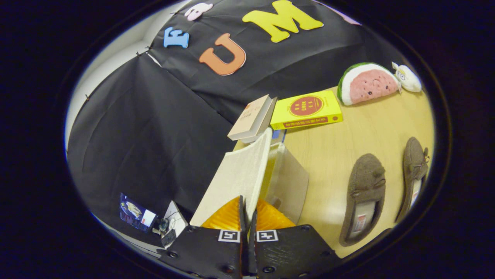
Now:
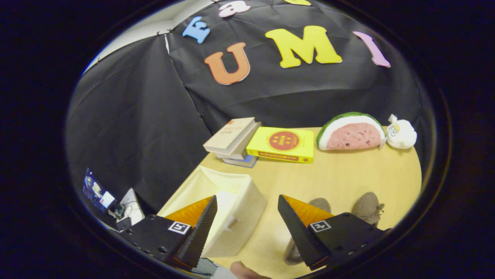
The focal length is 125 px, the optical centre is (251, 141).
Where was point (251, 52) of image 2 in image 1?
[238, 38]
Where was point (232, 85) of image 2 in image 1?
[236, 72]
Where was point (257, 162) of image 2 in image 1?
[286, 135]
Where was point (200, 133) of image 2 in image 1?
[223, 128]
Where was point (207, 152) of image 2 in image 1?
[234, 143]
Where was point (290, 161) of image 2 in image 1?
[319, 125]
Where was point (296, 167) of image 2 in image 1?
[328, 129]
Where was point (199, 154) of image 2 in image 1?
[227, 148]
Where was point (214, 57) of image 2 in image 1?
[207, 54]
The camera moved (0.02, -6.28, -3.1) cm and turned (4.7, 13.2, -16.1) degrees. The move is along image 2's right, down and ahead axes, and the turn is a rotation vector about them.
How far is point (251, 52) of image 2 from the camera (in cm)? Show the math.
Match in image 1: (238, 38)
Lens distortion: too large to triangulate
Depth by eye: about 56.9 cm
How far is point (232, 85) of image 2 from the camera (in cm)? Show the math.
Match in image 1: (236, 72)
Lens distortion: too large to triangulate
Depth by eye: about 76.3 cm
